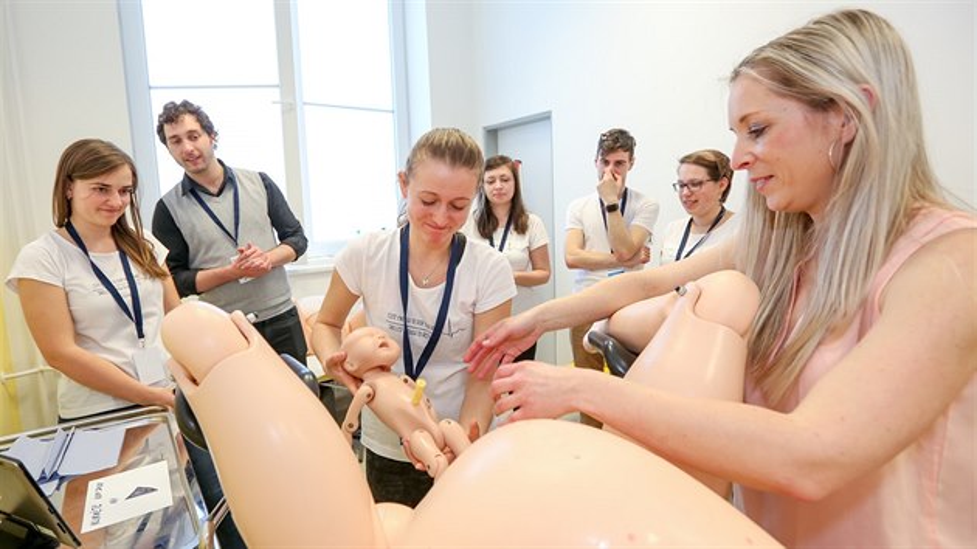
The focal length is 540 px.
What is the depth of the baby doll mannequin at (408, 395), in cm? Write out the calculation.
Edge pixels: (341, 344), (444, 471)
True size ≈ 27.5 cm
Apparent size = √((444 − 341)² + (471 − 344)²) = 164 px
Distance = focal length × true size / apparent size = 540 × 27.5 / 164 = 90.5 cm
